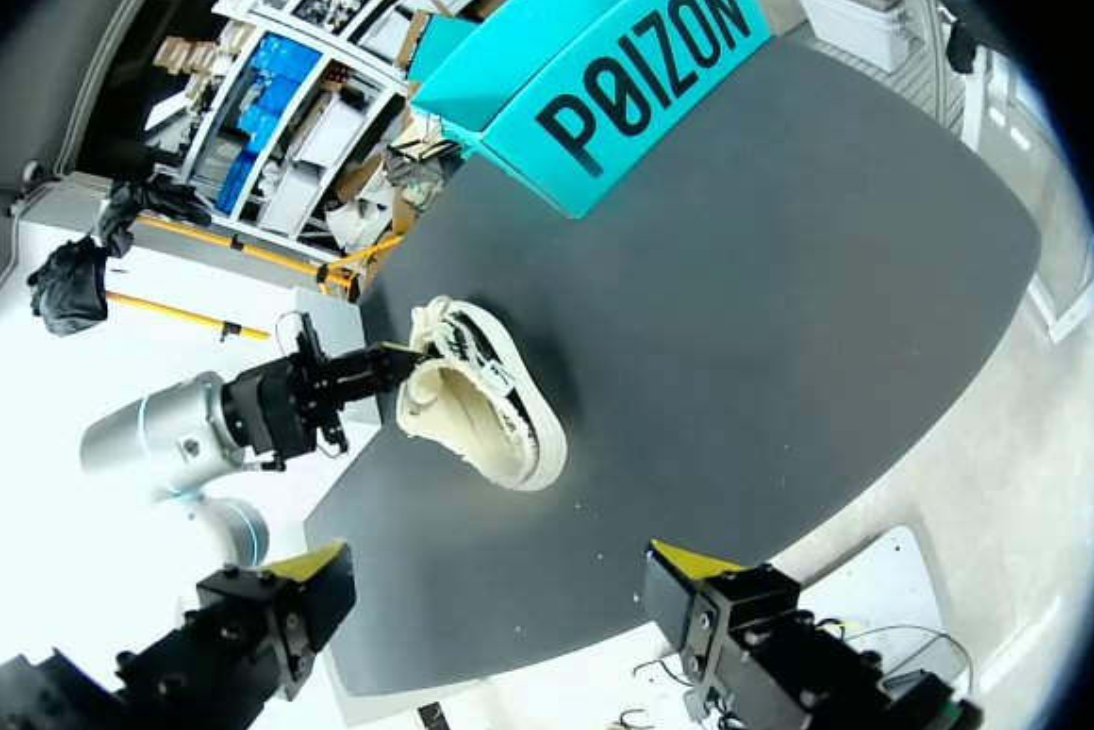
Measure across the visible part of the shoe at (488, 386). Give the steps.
Physical span ≈ 12.9 cm
Opposite edges: (452, 452), (513, 343)
Span in pixels = √((513 − 452)² + (452 − 343)²) = 125 px
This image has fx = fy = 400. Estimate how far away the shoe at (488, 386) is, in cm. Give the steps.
Distance = focal length × physical span / span in pixels = 400 × 12.9 / 125 = 41.3 cm
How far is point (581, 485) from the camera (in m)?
0.344
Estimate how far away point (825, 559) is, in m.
0.652
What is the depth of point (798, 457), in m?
0.223
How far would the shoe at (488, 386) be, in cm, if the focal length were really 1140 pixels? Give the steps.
Distance = focal length × physical span / span in pixels = 1140 × 12.9 / 125 = 117.6 cm
